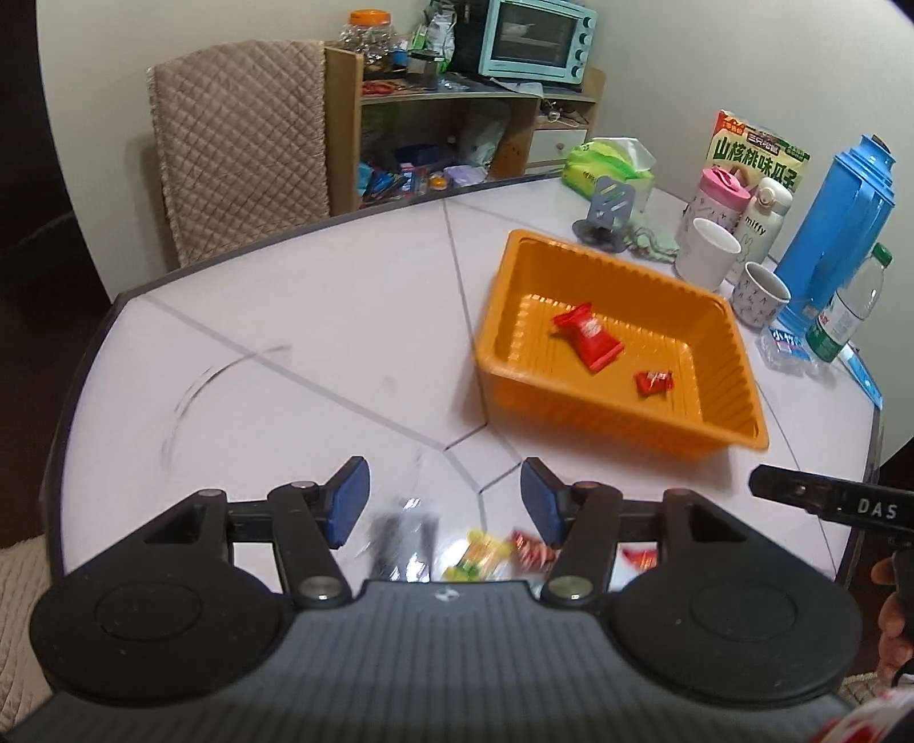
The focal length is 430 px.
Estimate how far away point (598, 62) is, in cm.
111.9
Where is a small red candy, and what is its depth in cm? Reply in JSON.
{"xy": [654, 382], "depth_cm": 38.5}
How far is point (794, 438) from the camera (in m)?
0.382
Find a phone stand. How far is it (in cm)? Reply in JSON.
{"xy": [606, 214], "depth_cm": 54.2}
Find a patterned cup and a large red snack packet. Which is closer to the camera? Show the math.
Patterned cup: at (760, 294), depth ~ 46.2 cm
Large red snack packet: at (589, 336), depth ~ 40.3 cm
Depths: 40.3 < 46.2
Closer to the camera: large red snack packet
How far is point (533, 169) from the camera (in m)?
1.272
